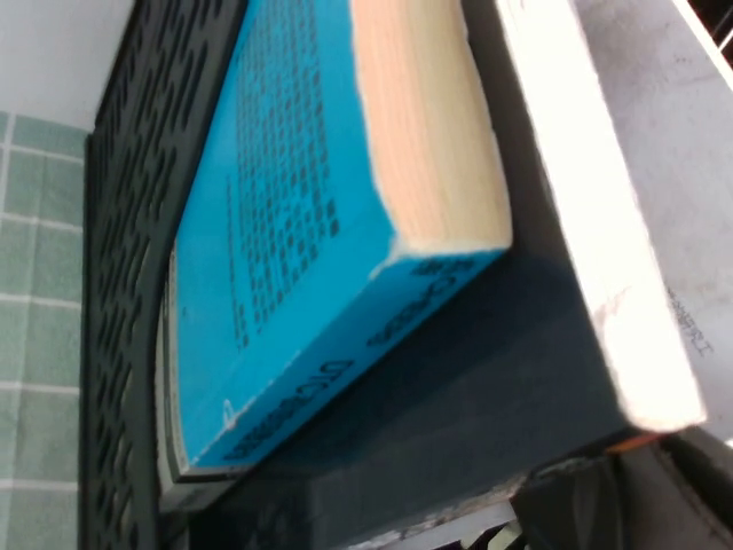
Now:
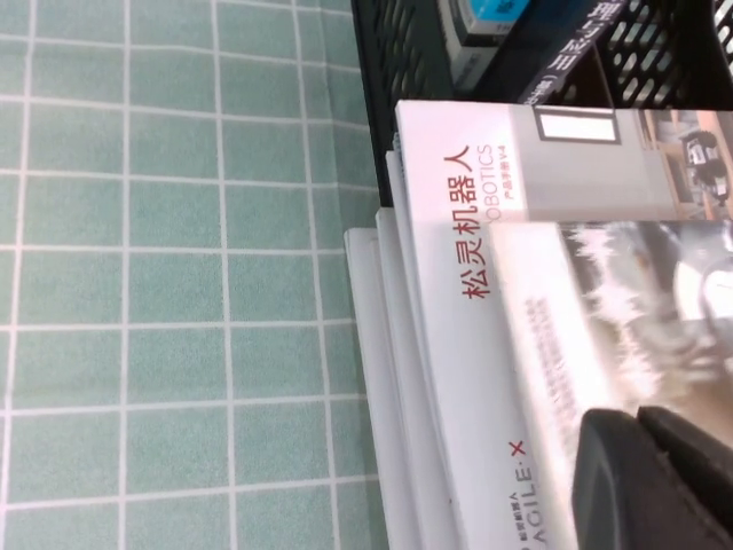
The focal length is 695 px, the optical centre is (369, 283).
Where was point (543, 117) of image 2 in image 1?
out of view
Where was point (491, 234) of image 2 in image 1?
out of view
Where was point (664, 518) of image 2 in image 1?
on the gripper
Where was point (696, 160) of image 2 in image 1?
out of view
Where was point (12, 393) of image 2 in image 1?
out of view
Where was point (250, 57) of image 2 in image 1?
out of view
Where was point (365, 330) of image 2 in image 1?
out of view
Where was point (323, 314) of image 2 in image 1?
out of view
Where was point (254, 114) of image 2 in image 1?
out of view
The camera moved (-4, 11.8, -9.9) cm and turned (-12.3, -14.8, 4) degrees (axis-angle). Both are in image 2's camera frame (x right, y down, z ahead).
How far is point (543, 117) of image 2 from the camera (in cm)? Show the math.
Same point in image 1: out of view, so can't triangulate
Estimated depth: about 31.5 cm
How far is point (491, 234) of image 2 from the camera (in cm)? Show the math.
Same point in image 1: out of view, so can't triangulate
Estimated depth: about 29.2 cm
